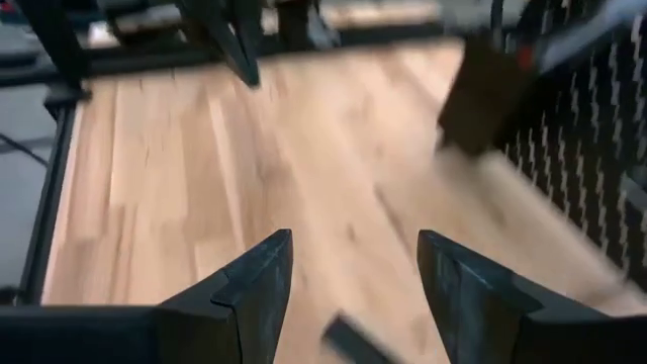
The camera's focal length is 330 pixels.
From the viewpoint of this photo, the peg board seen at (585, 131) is 33.6cm away.
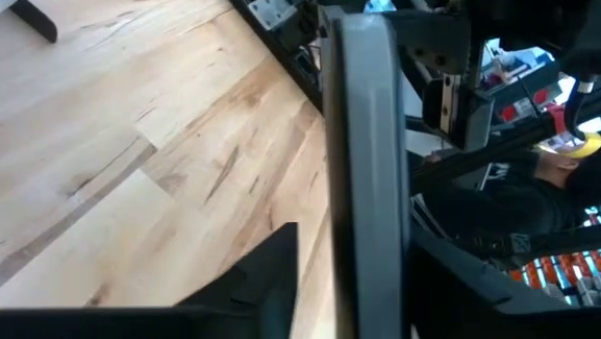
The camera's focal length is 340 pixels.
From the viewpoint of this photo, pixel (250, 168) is 43.7cm away.
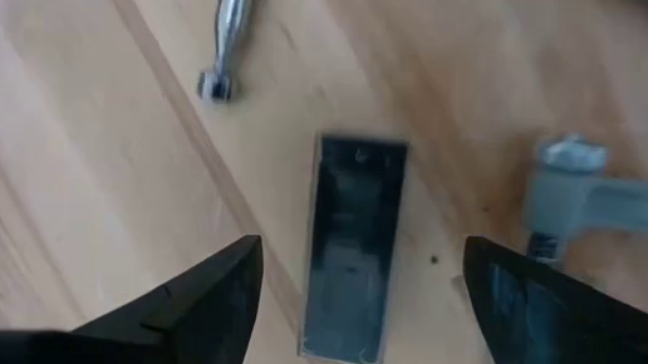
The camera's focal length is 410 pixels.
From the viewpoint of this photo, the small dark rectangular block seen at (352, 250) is 11.1cm away.
